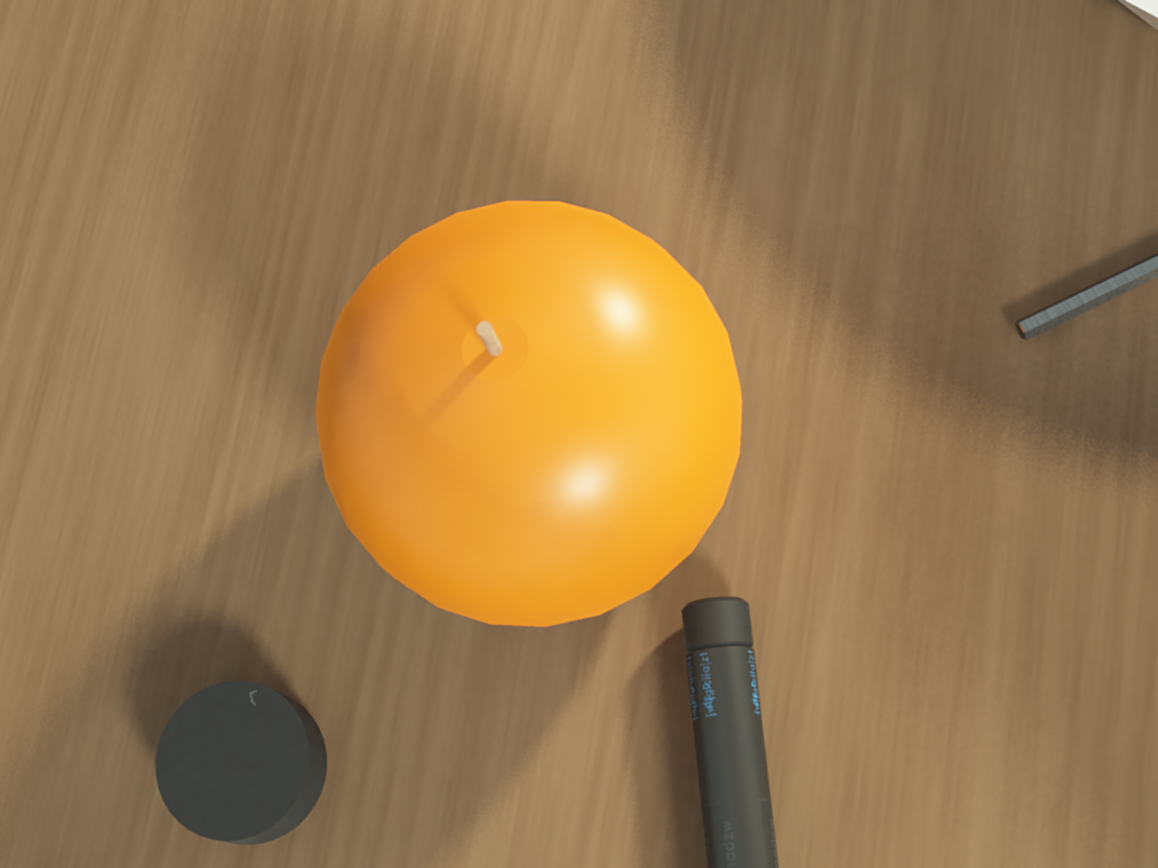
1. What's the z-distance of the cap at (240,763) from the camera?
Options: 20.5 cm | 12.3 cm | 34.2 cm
34.2 cm
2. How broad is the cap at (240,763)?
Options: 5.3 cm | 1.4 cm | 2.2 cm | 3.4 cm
3.4 cm
